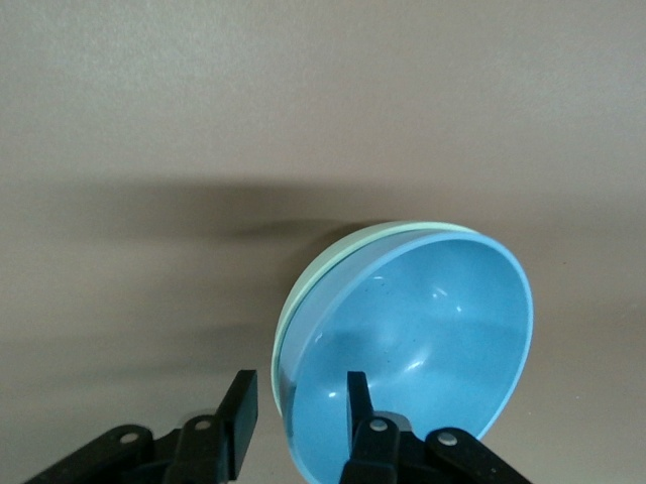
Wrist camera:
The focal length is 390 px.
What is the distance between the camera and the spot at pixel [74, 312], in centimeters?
approximately 19.6 centimeters

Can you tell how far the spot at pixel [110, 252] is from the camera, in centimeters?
approximately 19.2 centimeters

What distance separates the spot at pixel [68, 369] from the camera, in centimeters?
approximately 20.4 centimeters

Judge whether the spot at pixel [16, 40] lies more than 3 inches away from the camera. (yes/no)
yes

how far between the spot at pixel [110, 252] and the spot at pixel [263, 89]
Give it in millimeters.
approximately 110 millimeters

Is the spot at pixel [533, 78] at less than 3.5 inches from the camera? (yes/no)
no

